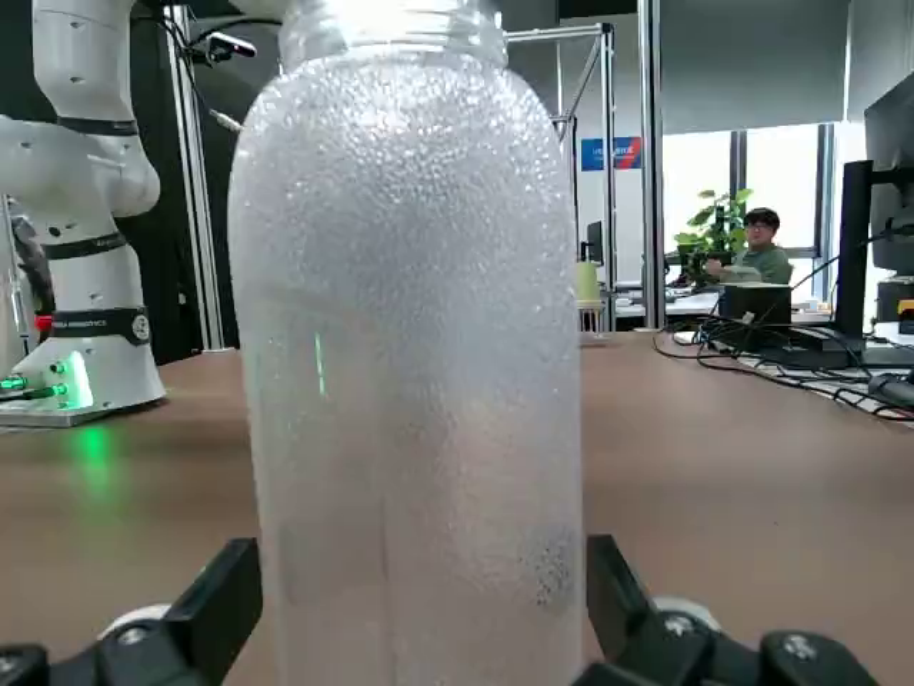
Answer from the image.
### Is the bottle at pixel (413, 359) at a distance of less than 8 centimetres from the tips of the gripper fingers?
yes

